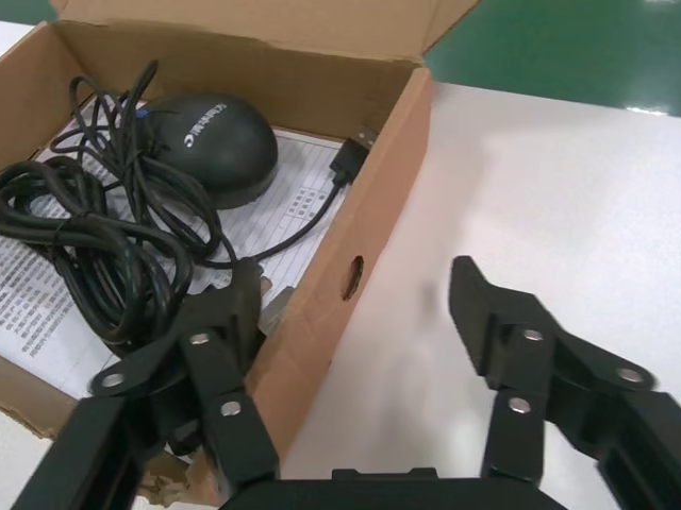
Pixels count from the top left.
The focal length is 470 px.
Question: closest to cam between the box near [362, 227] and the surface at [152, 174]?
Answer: It looks like the box near [362, 227] is nearer.

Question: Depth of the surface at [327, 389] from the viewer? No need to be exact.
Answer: Depth: 18 cm.

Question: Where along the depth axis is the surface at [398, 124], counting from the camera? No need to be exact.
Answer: The surface at [398, 124] sits about 18 cm away.

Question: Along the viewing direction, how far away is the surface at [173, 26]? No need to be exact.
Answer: About 24 cm from the camera.

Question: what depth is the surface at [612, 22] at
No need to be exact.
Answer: Its depth is about 25 cm.

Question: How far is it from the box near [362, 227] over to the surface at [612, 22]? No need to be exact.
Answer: 20 cm

